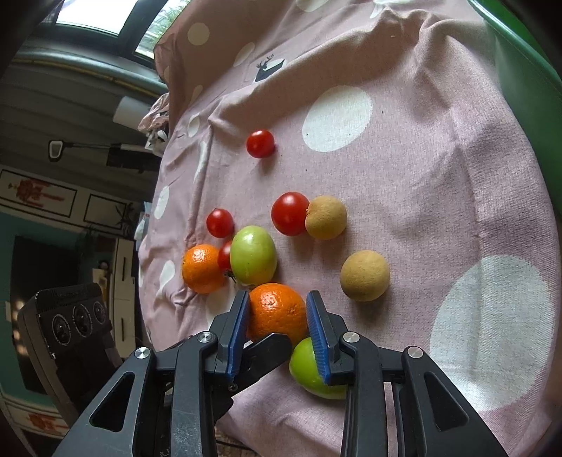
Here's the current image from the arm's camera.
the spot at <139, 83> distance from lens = 69.8 cm
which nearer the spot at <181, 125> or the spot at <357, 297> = the spot at <357, 297>
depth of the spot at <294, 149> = 17.5 cm
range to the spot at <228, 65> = 34.9 cm
